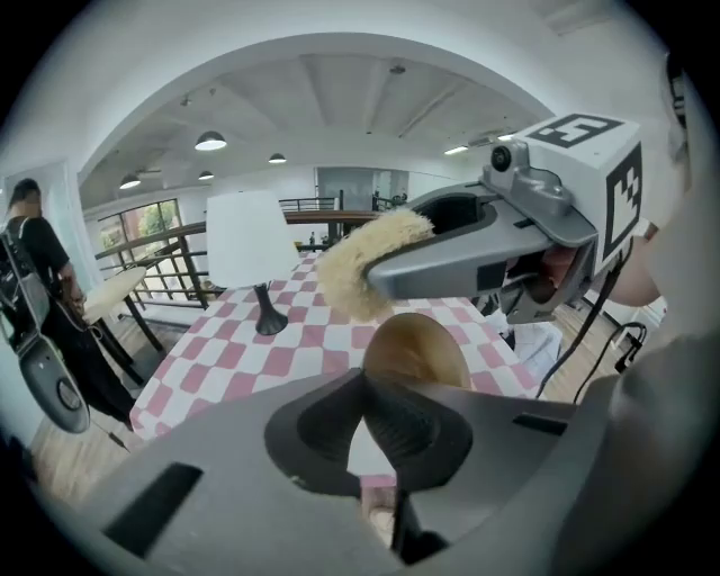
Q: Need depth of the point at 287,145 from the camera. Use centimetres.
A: 426.5 cm.
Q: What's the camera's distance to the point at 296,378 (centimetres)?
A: 32.9 cm.
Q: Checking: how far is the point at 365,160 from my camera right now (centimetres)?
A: 507.2 cm.
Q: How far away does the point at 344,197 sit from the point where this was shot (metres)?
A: 5.776 m.
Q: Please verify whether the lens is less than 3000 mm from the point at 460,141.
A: No.
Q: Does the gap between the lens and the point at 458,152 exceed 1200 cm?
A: No.
